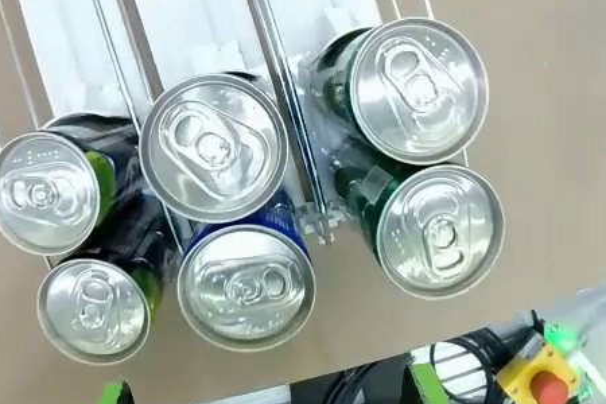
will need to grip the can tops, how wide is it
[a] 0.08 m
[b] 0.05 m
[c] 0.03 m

[b] 0.05 m

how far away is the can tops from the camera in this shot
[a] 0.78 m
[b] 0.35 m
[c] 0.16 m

[c] 0.16 m

